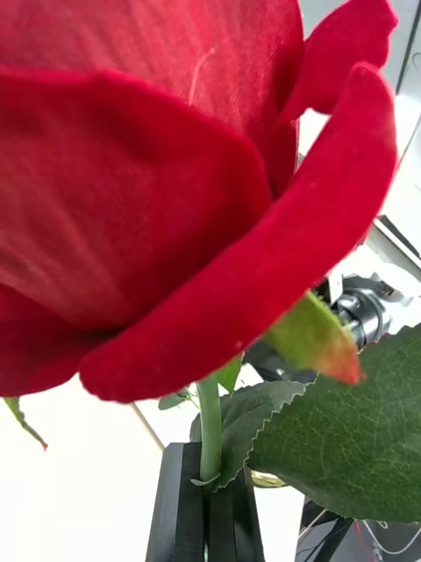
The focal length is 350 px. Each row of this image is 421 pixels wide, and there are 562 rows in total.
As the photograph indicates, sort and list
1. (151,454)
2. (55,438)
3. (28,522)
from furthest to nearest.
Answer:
(151,454) → (55,438) → (28,522)

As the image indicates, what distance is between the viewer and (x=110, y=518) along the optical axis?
0.41 meters

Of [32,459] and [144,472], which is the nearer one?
[32,459]

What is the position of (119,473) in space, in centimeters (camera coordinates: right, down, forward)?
(-12.2, 26.4, 46.7)

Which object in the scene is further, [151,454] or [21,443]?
[151,454]

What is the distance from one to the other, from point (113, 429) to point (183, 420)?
0.16 m

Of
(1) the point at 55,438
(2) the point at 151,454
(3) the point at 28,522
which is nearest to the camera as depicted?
(3) the point at 28,522

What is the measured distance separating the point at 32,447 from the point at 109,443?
0.370 ft

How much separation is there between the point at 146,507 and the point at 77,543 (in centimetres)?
10.8

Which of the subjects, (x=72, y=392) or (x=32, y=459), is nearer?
(x=32, y=459)

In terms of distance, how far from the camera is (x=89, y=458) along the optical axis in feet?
1.48

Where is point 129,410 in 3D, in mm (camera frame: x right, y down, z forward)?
(-130, 213, 564)

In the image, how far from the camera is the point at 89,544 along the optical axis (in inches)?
14.82

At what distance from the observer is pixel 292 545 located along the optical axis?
616 mm

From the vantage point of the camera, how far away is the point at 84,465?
439 millimetres

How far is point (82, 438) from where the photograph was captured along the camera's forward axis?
1.524 feet

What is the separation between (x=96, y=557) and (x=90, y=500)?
0.06 meters

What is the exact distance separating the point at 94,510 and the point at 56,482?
0.06m

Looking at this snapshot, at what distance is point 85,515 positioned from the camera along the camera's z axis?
1.299 ft

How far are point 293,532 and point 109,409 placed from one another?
0.43 metres

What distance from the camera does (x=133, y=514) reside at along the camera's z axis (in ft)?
1.44

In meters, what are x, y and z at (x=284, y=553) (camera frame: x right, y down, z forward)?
(0.131, 0.472, 0.588)

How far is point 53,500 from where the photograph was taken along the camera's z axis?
0.38 m
